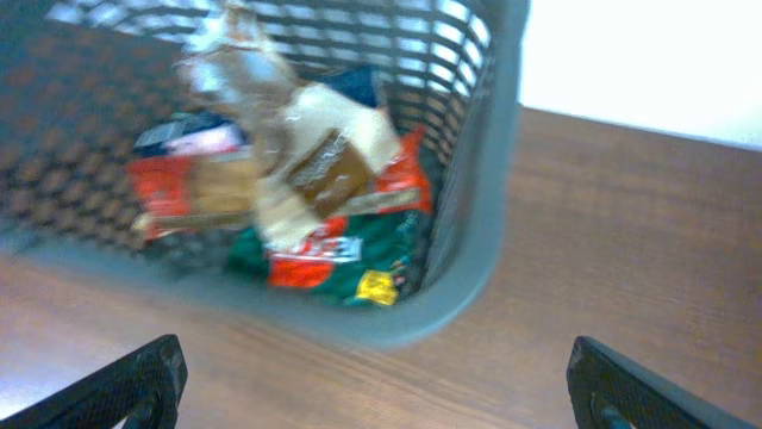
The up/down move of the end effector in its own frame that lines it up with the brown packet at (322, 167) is 2 in down.
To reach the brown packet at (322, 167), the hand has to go left.
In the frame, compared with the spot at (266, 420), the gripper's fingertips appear higher.
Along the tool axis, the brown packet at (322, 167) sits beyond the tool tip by 13 in.
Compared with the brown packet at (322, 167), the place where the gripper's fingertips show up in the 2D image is lower.
